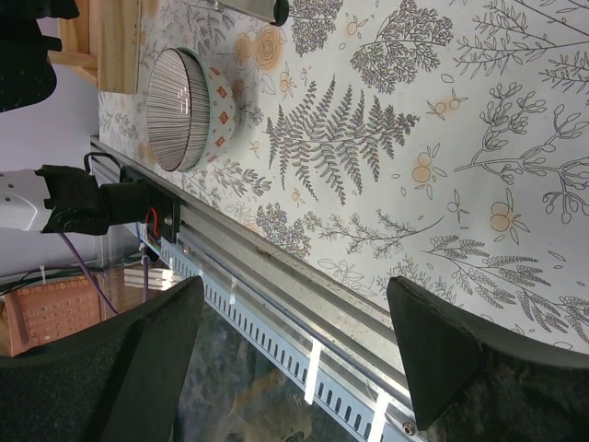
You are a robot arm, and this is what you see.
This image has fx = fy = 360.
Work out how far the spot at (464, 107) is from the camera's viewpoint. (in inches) 8.6
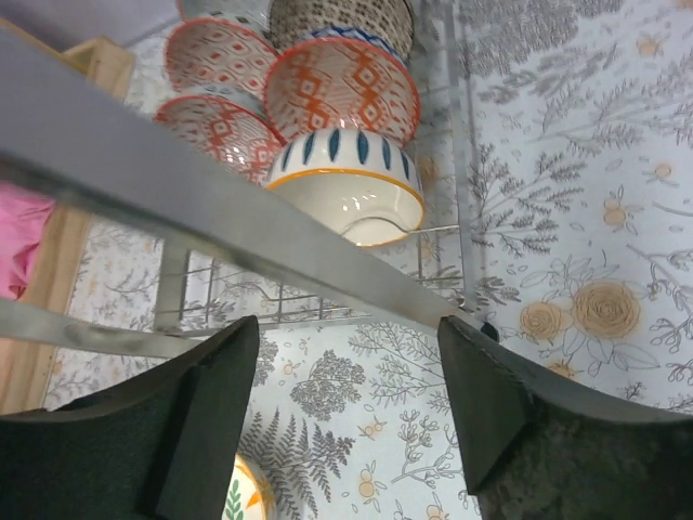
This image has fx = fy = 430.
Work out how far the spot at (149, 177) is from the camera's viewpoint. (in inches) 3.0
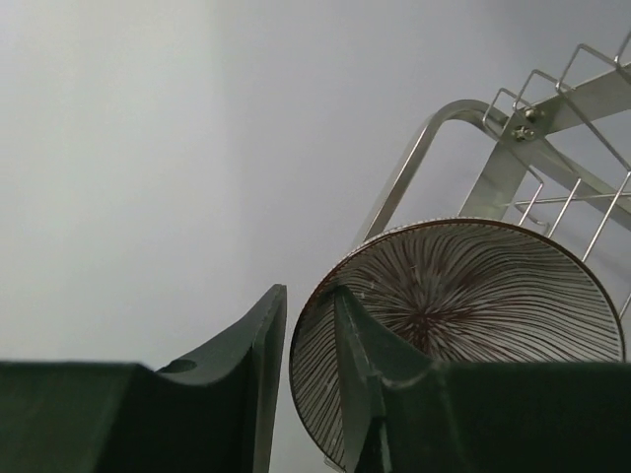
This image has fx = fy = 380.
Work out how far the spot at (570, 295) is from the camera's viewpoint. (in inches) 5.6
